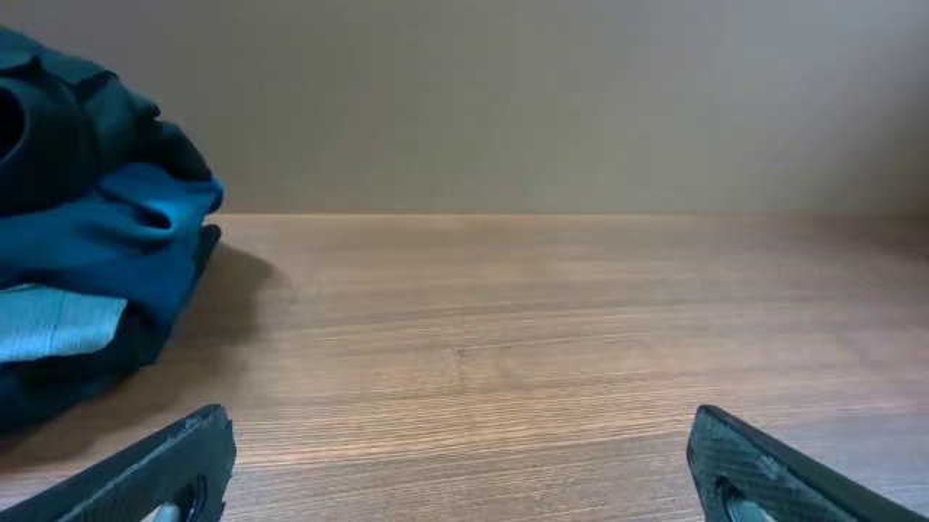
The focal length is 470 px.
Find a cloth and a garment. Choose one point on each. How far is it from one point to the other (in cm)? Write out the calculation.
Cloth: pixel (55, 321), depth ≈ 27.1 cm
Garment: pixel (108, 245), depth ≈ 29.9 cm
Offset in the image plane ≈ 4.6 cm
Depth offset = 29.9 − 27.1 = 2.8 cm
Distance = √(offset in the image plane² + depth offset²) = √(4.6² + 2.8²) = 5.4 cm
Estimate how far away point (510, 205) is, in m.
0.64
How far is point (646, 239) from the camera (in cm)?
61.1
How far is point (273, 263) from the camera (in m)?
0.49
